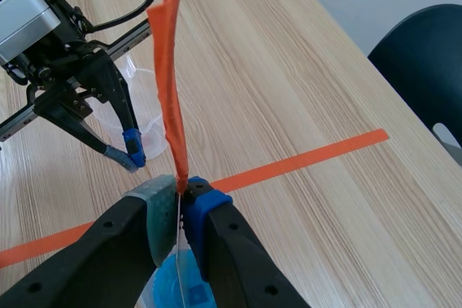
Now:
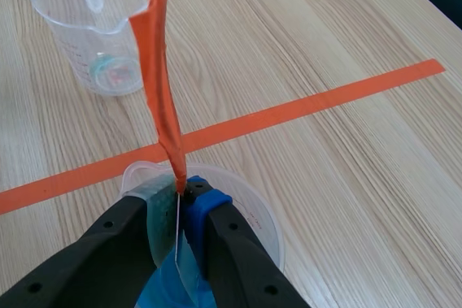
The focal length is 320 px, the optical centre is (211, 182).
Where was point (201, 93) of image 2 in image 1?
[203, 156]
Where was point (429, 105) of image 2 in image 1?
[373, 167]
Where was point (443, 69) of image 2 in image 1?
[388, 137]
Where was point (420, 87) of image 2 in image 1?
[368, 152]
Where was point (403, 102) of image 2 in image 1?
[354, 165]
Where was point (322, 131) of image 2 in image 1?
[290, 187]
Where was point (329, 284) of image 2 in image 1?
hidden
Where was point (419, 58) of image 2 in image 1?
[370, 127]
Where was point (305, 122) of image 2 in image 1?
[278, 180]
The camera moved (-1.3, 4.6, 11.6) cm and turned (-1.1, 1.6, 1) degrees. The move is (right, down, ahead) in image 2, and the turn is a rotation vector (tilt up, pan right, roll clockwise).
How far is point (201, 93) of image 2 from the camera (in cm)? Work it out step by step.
Match in image 1: (203, 156)
Lens distortion: small
Without the rotation = (203, 156) rotated by (1.1, -1.6, -1) degrees = (194, 150)
Disparity in y = 150 - 93 = 57 px
Pixels from centre = 150 - 182 = -32 px
Depth = (focal length * move down - pixels from centre * move ahead) / disparity = (320 * 4.6 - (-32) * 11.6) / 57 = (1472 - (-371.2)) / 57 = 1843.2 / 57 = 32.3 cm
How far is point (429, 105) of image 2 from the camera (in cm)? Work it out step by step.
Match in image 1: (373, 167)
Lens distortion: too large to triangulate
Depth by eye: about 31.7 cm
